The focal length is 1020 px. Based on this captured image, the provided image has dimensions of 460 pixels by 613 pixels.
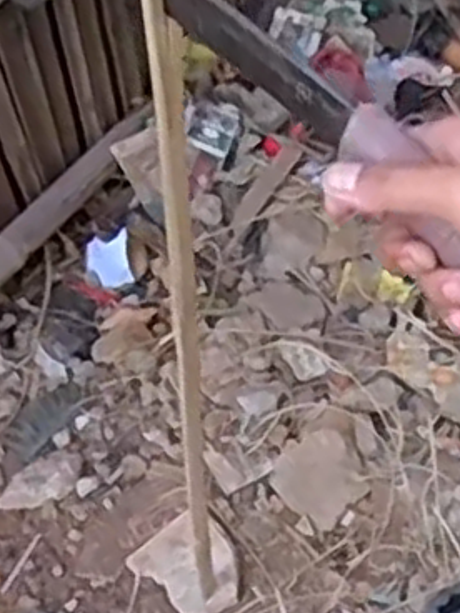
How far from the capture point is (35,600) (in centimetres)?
105.9

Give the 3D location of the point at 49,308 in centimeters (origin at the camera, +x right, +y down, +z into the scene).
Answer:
(-22.7, 0.4, 129.9)

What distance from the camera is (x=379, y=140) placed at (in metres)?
0.440

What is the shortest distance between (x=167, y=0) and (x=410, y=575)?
0.704 metres

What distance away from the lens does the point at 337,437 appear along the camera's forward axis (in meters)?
1.112

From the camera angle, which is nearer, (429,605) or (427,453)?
(429,605)

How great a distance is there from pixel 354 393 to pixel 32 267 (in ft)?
1.553

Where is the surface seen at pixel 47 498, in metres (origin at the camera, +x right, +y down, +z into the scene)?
(-0.198, 0.210, 1.117)

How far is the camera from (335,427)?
111.9cm

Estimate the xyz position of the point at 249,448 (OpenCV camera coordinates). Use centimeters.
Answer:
(2.2, 16.1, 114.1)

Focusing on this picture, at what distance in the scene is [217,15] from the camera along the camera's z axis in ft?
1.581

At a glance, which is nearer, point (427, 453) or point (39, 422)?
point (427, 453)

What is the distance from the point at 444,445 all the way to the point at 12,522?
1.573 ft

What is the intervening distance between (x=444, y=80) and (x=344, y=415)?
578 millimetres

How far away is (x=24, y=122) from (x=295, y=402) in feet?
1.572

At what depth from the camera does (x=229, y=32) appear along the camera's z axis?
1.577 ft

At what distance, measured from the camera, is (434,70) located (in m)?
1.482

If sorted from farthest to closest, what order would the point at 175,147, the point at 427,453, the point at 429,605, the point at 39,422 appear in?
the point at 39,422 → the point at 427,453 → the point at 429,605 → the point at 175,147

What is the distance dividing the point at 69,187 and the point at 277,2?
50.7 cm

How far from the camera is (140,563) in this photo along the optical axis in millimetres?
1074

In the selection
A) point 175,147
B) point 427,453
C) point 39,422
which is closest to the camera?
point 175,147

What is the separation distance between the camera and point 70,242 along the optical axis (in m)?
1.375
